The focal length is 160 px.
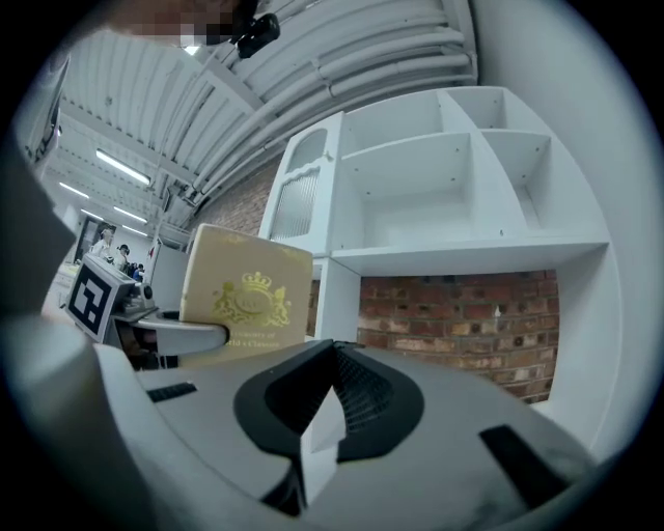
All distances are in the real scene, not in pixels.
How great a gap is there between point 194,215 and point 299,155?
3.793 metres

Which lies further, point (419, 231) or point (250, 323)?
point (419, 231)

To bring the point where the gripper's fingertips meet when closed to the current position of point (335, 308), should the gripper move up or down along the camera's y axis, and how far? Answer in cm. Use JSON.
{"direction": "down", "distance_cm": 5.9}

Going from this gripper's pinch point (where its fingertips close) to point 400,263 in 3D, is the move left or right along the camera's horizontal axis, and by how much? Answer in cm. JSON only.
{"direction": "right", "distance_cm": 17.2}

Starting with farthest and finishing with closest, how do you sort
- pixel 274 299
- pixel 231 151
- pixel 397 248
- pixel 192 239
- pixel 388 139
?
pixel 192 239 → pixel 231 151 → pixel 388 139 → pixel 397 248 → pixel 274 299

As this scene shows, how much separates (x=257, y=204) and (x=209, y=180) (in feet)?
4.556

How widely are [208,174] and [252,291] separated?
100.26 inches

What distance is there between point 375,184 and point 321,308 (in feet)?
1.527

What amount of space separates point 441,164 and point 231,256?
1.918 feet

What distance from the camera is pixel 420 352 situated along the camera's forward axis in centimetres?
46.0

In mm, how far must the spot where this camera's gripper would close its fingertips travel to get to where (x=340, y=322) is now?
312

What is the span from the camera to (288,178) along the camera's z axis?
0.527m

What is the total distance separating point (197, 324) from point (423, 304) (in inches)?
23.56

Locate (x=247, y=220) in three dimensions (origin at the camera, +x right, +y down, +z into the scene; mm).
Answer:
(-765, -383, 1272)

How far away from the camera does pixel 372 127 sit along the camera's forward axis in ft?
1.802

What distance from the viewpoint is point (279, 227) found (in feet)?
1.586

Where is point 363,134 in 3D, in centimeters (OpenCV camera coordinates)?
(14.0, -59.0, 59.1)

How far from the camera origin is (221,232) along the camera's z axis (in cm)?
16.4

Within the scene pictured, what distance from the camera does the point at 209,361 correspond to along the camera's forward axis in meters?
0.130

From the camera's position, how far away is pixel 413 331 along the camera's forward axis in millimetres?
491

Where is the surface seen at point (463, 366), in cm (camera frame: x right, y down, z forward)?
(43.6, 34.7, 37.6)

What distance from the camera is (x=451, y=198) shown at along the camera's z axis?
46.7cm

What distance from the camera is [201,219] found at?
2.304m

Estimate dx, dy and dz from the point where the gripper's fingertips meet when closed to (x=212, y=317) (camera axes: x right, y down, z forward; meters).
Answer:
(-0.128, 0.008, 0.038)

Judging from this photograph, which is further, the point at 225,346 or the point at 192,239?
the point at 192,239

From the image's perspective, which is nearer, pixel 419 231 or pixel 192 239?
pixel 419 231

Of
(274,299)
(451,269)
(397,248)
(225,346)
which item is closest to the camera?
(225,346)
